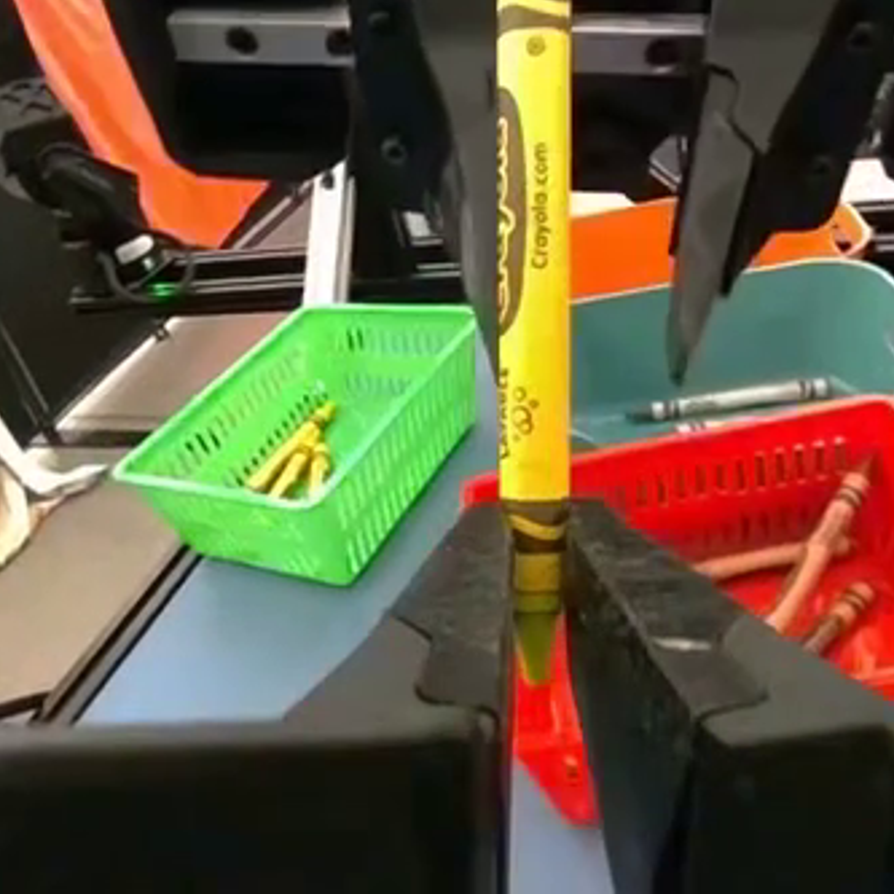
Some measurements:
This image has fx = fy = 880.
In image terms, the vertical direction the green basket at pixel 379,358 must move to reach the yellow crayon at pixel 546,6 is up.
In this photo, the way the green basket at pixel 379,358 must go, left or right, to reach the yellow crayon is right.
the depth move for the green basket at pixel 379,358 to reach the yellow crayon, relative to the camera, is closer
